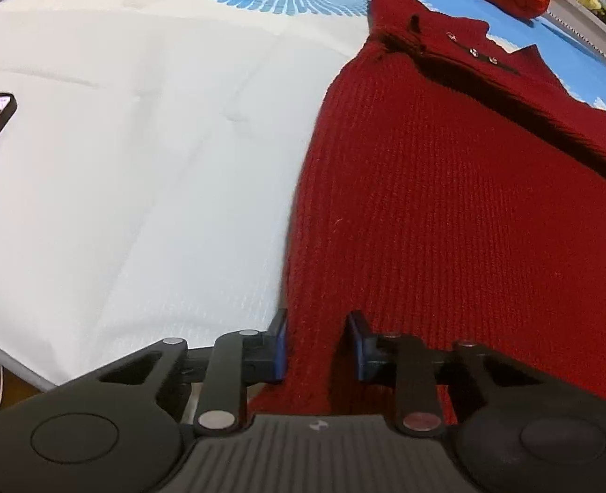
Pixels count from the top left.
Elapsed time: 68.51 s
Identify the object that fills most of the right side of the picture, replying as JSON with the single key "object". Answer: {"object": "red knitted sweater"}
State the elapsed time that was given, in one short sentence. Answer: The elapsed time is 68.51 s.
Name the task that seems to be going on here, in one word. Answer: Folding
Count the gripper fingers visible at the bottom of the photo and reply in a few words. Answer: Two gripper fingers
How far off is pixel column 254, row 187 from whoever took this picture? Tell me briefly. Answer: Depth: 21.5 centimeters.
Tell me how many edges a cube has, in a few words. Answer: Twelve edges
